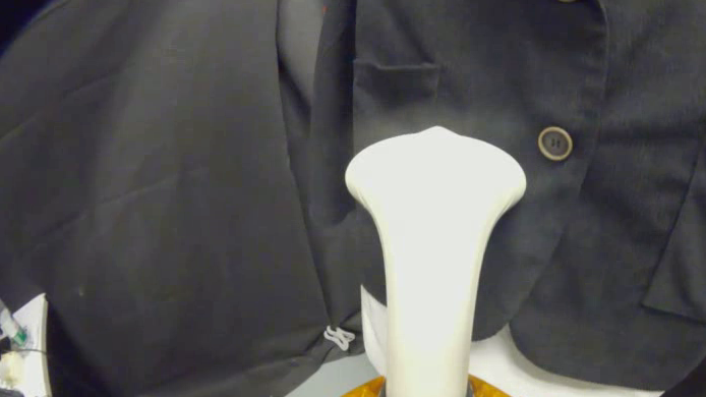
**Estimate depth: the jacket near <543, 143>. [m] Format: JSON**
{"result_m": 0.175}

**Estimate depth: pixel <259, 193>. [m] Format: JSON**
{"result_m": 0.934}

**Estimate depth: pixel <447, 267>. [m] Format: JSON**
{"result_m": 0.129}

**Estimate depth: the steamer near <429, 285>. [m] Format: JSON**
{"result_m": 0.125}

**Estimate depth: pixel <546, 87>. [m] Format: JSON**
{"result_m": 0.165}

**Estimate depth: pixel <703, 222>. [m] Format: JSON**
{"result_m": 0.110}

